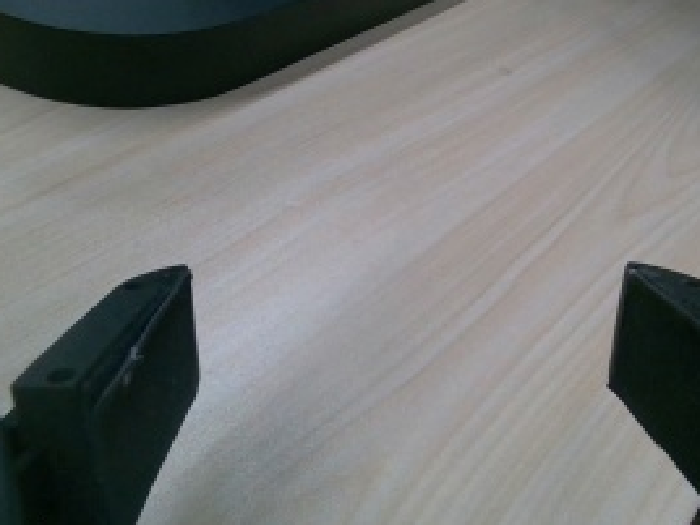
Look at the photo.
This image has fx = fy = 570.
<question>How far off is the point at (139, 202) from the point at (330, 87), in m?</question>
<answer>0.087 m</answer>
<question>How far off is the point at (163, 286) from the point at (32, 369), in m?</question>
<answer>0.025 m</answer>
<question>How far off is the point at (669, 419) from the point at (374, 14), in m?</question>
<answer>0.200 m</answer>
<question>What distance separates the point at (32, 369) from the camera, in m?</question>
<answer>0.065 m</answer>
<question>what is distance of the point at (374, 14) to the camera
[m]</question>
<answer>0.233 m</answer>
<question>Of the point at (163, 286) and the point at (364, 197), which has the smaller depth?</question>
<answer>The point at (163, 286)</answer>
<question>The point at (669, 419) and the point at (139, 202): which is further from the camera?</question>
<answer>The point at (139, 202)</answer>
